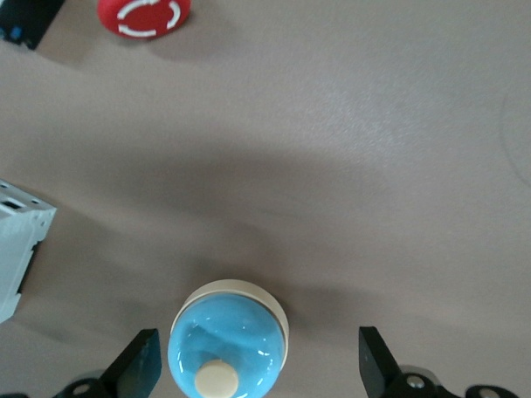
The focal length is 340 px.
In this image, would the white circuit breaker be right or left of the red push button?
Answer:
left
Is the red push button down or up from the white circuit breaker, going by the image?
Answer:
up
